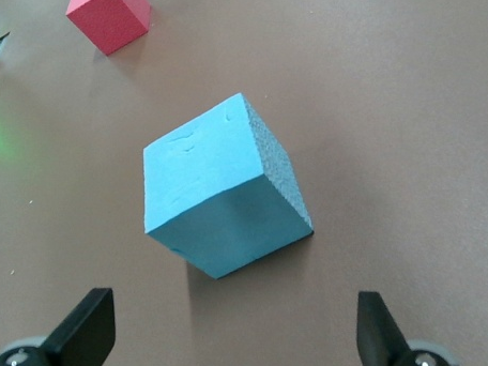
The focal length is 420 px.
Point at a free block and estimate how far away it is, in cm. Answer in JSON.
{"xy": [225, 206], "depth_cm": 18.9}
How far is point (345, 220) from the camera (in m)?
0.22
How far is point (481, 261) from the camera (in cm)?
17.6
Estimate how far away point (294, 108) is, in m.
0.28
